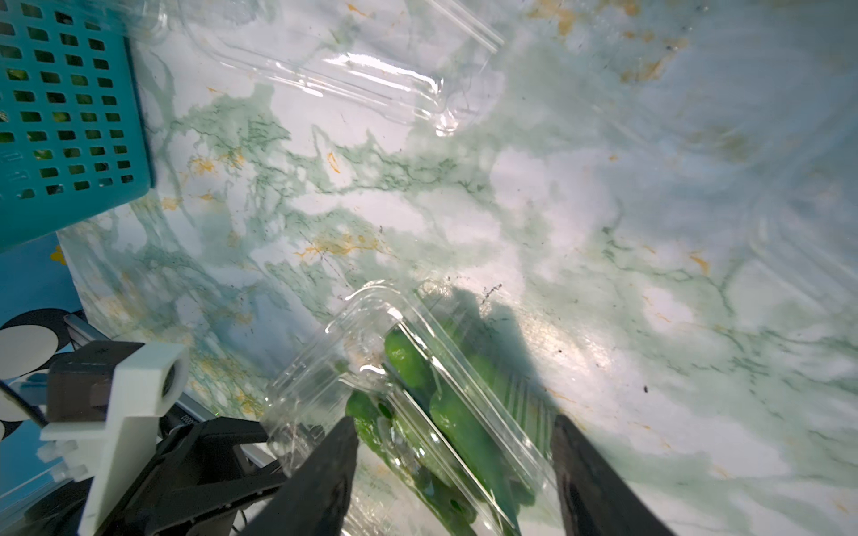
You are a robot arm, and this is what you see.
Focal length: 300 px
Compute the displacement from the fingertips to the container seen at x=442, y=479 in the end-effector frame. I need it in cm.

left by 0.1, then down by 6.6, then forward by 2.5

